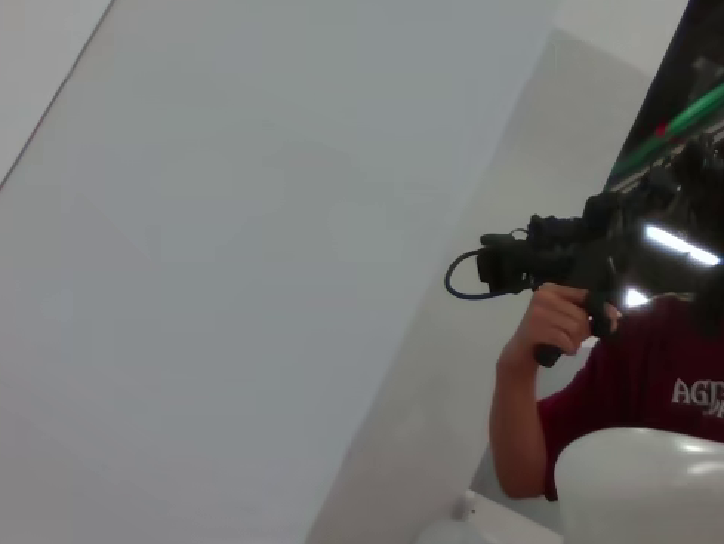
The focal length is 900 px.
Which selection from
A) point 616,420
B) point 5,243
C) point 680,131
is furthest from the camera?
point 680,131

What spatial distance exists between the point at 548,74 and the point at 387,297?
0.767 meters

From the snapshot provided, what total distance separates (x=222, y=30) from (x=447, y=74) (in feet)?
0.699

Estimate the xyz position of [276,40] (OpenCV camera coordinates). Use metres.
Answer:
(-0.079, -0.212, 0.823)

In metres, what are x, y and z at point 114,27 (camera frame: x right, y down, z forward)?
(-0.221, -0.219, 0.801)

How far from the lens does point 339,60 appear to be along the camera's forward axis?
2.728 ft

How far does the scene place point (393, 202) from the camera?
2.752 feet

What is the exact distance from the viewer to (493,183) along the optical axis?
148.1 cm

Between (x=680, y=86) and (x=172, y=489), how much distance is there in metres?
2.217

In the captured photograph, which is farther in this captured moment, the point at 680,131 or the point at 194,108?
the point at 680,131

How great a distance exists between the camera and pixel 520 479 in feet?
3.690

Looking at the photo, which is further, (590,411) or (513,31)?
(590,411)

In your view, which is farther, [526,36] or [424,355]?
[424,355]

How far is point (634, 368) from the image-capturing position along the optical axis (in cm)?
116.8

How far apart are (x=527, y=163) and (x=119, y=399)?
0.898 metres

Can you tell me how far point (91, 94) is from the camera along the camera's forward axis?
2.606 feet

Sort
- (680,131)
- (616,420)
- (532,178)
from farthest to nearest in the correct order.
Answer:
(680,131)
(532,178)
(616,420)

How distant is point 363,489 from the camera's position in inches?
68.36

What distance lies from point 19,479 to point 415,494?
1094 mm

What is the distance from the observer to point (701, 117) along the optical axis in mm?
2396

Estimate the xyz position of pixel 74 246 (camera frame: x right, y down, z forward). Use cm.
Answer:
(-25.0, -2.2, 78.5)

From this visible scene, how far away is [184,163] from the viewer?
2.644ft

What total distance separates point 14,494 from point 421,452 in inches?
42.72
